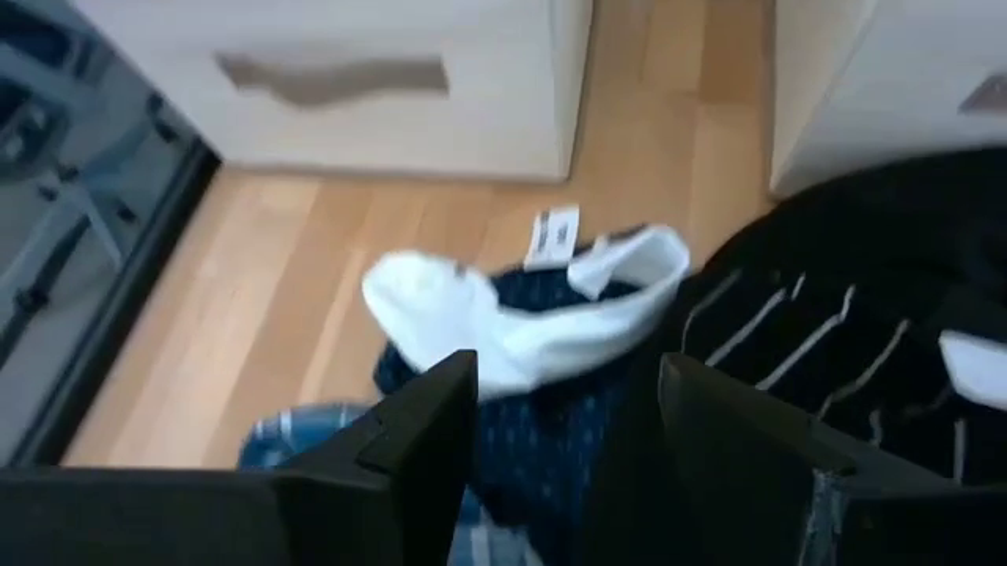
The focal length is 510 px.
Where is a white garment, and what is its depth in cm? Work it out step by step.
Position in the image: (431, 301)
Edges: (384, 331), (666, 303)
Span in pixels = sqrt((666 - 384)**2 + (331 - 303)**2) = 283 px
Physical span ~ 16.0 cm
Depth = focal length * physical span / span in pixels = 510 * 16.0 / 283 = 28.8 cm
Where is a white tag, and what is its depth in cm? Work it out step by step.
Position in the image: (554, 235)
Edges: (532, 233), (575, 243)
Span in pixels = sqrt((575 - 532)**2 + (243 - 233)**2) = 44 px
Physical span ~ 3.2 cm
Depth = focal length * physical span / span in pixels = 510 * 3.2 / 44 = 37.1 cm
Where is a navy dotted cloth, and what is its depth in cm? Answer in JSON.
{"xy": [543, 425], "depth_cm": 26.6}
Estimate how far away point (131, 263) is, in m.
0.378
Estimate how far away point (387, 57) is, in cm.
28.5
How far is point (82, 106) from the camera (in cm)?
110.7
